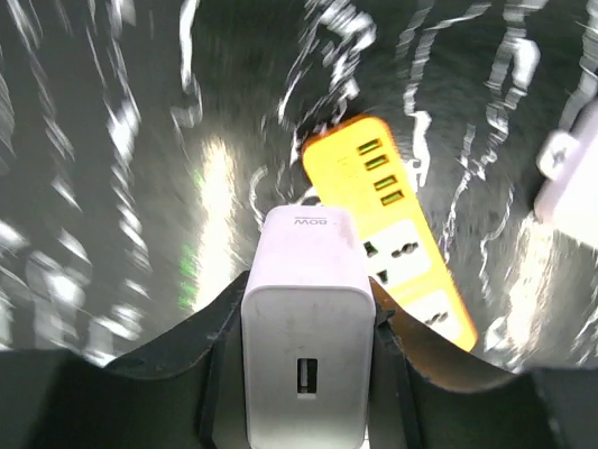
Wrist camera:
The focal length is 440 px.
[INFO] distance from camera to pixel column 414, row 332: 4 inches
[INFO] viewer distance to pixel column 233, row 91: 10 inches
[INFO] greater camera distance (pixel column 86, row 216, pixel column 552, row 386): pixel column 86, row 216
